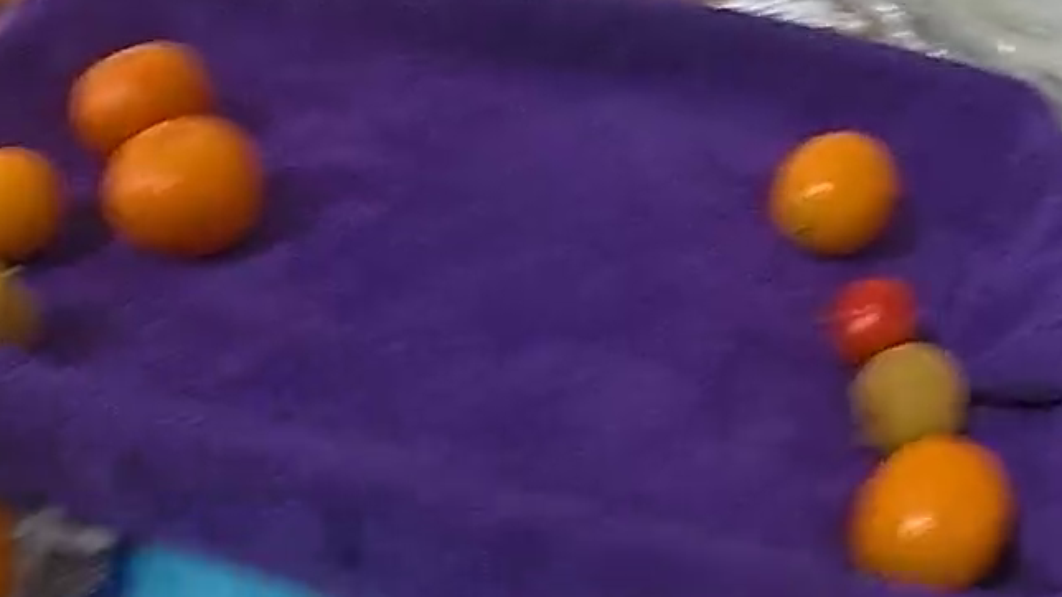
Tell me the width of the orange fruit near [185, 185] in the real world. Answer in m. approximately 0.043 meters
Distance from camera: which is greater, the orange fruit near [185, 185] or the red fruit near [873, 312]? the orange fruit
Can you tell how far the purple towel is from the camera? Answer in m. approximately 0.230 meters
